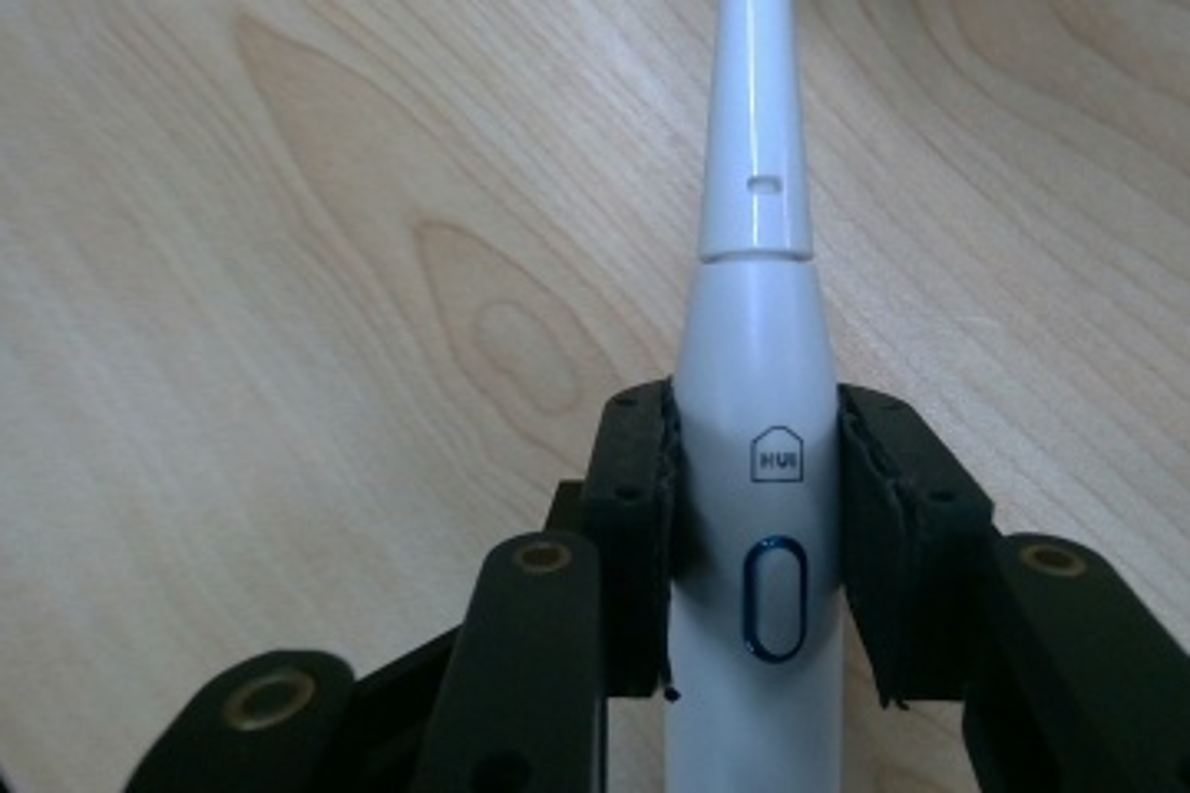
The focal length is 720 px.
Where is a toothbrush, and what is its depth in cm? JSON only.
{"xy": [755, 603], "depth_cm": 8.8}
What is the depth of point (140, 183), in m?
0.140
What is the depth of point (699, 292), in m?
0.093
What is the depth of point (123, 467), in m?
0.138
